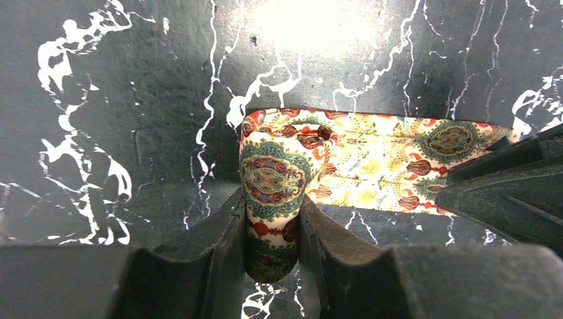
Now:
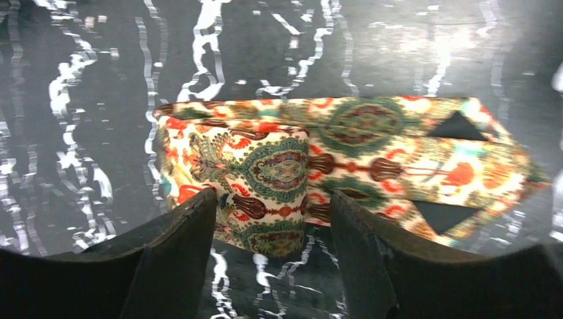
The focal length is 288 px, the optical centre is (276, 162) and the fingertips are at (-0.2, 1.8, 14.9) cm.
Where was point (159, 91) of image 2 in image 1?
[221, 77]
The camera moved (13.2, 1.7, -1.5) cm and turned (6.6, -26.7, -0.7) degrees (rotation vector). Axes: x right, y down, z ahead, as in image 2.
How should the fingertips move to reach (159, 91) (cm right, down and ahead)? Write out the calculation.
Same point in image 1: (221, 77)
Lens distortion: small
Corrected for the turn = (221, 77) rotated by (-6.6, 26.7, 0.7) degrees = (359, 111)
Shift in x = 359 - 159 = 200 px
Pixels from centre = 359 - 276 = 83 px
Depth = (focal length × move right - pixels from centre × move ahead) / shift = (288 × 13.2 - 83 × (-1.5)) / 200 = (3801.6 - (-124.5)) / 200 = 3926.1 / 200 = 19.6 cm
Right of the camera = (x - centre x) × depth / focal length = (159 - 276) × 19.6 / 288 = -8.0 cm
Down from the camera = (y - centre y) × depth / focal length = (91 - 162) × 19.6 / 288 = -4.8 cm
From the fingertips = (right, down, depth) - fingertips = (-8.0, -4.8, 19.6) - (-0.2, 1.8, 14.9) = (-7.8, -6.6, 4.7) cm
Would closing now pinch that exact spot? no
